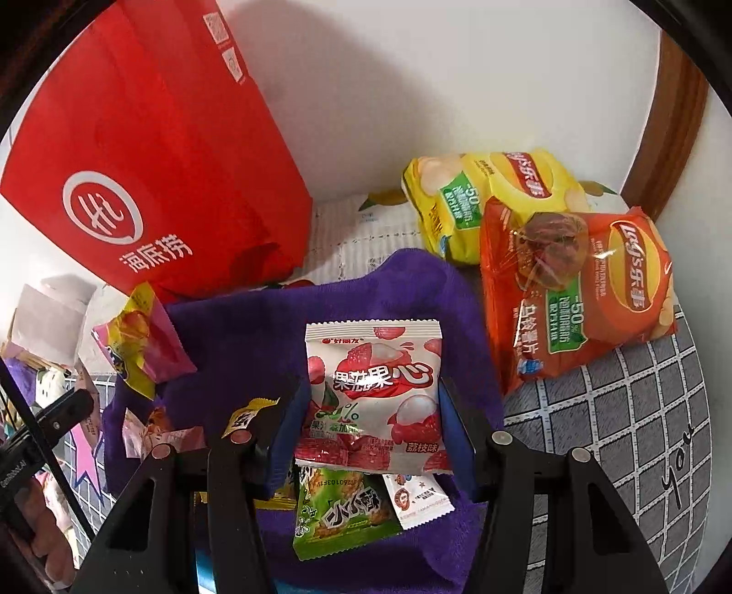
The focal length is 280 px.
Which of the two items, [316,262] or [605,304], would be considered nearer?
[605,304]

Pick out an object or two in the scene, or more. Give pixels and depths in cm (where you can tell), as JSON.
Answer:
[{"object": "yellow chip bag", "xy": [481, 199], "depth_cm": 18.4}, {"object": "green snack packet", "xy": [343, 516], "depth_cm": 11.8}, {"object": "orange chip bag", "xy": [576, 292], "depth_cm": 13.9}, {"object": "checked cover", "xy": [617, 411]}]

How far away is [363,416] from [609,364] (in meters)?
0.195

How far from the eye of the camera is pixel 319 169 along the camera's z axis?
0.264 metres

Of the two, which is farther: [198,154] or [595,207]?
[595,207]

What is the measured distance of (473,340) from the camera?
156 millimetres

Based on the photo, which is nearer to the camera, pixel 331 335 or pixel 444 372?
pixel 331 335

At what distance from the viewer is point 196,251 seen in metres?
0.186

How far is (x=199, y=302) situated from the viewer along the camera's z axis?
21.5 centimetres

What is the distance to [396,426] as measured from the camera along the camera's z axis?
0.342 feet

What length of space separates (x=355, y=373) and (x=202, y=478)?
2.84 inches

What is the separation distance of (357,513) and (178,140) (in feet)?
0.738

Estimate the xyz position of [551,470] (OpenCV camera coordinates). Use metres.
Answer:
(0.054, 0.048, 0.061)

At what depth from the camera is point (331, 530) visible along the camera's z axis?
11.2 cm

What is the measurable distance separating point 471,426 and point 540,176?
8.45 inches

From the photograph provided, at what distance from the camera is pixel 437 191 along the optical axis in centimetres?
19.7

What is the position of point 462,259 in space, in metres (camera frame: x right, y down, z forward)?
(0.066, -0.037, 0.194)

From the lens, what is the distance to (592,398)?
152mm
